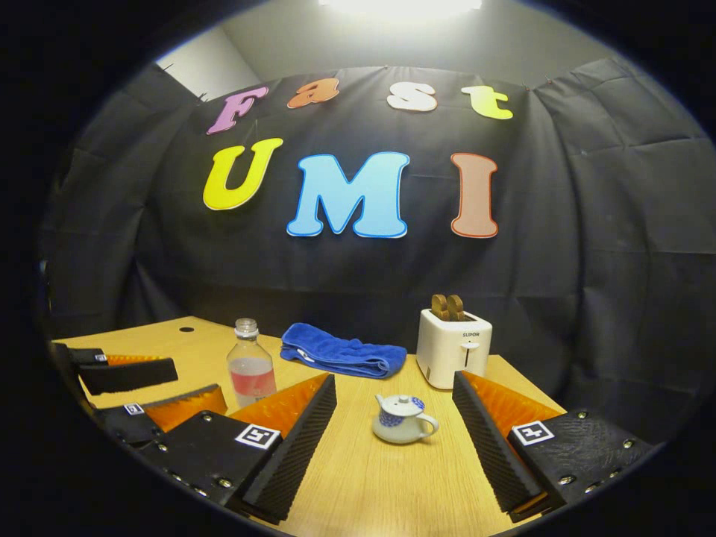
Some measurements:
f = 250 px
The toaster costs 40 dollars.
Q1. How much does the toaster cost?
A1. 40 dollars

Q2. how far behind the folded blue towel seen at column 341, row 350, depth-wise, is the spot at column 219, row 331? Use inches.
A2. 4.2 in

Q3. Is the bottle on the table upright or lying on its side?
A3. The bottle is standing upright.

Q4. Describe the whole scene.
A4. A wooden table holds a bottle, a towel, a small teapot and a toaster with two brown slices sticking out of it. Black fabric hangs behind the table, with large colourful letters spelling "Fast UMI". Black and orange gripper fingers reach in from the lower part of the view.

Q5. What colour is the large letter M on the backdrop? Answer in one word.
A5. Blue

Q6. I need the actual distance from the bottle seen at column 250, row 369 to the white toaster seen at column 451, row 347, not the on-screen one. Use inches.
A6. 14.0 in

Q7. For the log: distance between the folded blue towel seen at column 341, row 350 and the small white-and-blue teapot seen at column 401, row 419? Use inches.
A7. 13.7 in

